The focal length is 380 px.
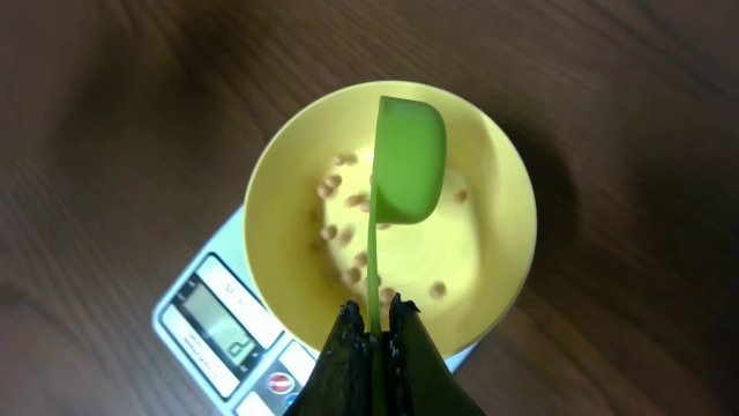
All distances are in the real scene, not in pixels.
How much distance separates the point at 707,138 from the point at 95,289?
40.5 cm

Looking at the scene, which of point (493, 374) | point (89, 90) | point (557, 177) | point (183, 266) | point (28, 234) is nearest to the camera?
point (493, 374)

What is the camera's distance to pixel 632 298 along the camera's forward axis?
207 millimetres

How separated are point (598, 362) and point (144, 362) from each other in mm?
271

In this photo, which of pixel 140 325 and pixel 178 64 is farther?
pixel 178 64

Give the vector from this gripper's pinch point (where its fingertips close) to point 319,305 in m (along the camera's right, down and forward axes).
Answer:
(-0.021, 0.011, 0.079)

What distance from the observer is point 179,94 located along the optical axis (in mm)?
287

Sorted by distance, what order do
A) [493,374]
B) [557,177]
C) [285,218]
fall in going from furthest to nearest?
[557,177] → [493,374] → [285,218]

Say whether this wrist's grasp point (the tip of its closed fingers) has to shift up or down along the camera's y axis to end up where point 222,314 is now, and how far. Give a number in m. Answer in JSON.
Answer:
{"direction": "down", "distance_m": 0.029}

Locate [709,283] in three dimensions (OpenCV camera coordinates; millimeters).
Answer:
(188, 42, 203)

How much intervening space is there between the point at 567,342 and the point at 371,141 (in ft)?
0.51

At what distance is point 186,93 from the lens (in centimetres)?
28.7

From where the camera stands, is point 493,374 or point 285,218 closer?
point 285,218

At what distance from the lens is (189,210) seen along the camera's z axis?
0.855ft

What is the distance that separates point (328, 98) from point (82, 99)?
0.25 meters

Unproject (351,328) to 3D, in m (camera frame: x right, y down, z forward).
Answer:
(-0.003, 0.027, 0.084)

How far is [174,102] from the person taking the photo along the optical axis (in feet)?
0.94

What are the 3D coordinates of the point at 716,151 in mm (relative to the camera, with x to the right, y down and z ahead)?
(207, -32, 219)

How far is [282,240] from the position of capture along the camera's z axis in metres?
0.18

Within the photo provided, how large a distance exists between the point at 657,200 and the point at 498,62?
0.13 meters

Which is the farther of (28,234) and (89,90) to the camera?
(89,90)

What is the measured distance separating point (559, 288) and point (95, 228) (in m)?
0.31

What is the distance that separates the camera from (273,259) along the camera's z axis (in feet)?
0.55

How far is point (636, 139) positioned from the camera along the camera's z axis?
22.8cm

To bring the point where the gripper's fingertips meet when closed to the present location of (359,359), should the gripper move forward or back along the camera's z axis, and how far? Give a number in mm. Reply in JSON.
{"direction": "back", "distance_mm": 23}

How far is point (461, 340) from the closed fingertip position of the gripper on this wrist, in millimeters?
60

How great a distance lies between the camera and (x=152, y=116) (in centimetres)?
28.6
